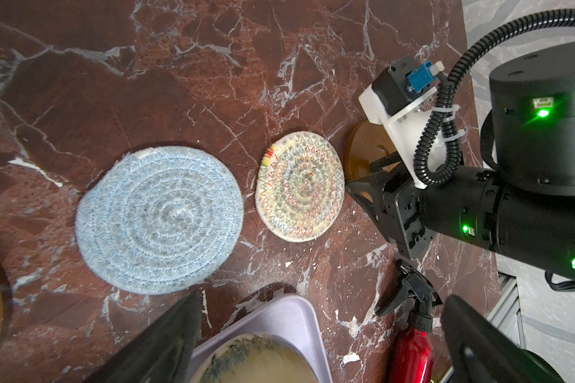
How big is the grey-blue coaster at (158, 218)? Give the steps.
Real span ≈ 10.3 cm
Edges: (110, 170), (212, 272)
Apparent span = √((212 - 110)² + (272 - 170)²) = 144 px
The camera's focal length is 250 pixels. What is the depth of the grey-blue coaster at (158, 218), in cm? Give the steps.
Distance from the camera = focal length · real span / apparent span = 250 · 10.3 / 144 = 17.9 cm
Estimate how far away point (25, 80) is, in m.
0.156
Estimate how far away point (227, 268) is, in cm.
22.2
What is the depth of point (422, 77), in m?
0.181
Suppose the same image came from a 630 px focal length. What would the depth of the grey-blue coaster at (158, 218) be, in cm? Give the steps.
Distance from the camera = focal length · real span / apparent span = 630 · 10.3 / 144 = 45.1 cm
